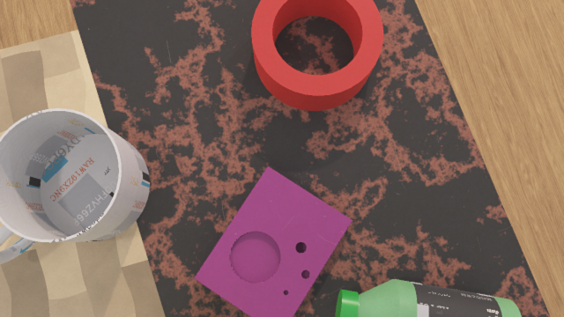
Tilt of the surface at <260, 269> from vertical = 90°
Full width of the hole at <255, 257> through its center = 4.2 cm
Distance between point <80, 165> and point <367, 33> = 27.5 cm
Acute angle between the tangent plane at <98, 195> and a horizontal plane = 0°
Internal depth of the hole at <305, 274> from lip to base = 0.6 cm
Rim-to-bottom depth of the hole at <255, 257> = 0.5 cm
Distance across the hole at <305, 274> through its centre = 0.7 cm
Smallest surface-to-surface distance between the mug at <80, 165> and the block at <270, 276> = 7.3 cm
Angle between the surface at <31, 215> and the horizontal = 89°
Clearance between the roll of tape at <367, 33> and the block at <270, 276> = 6.2 cm
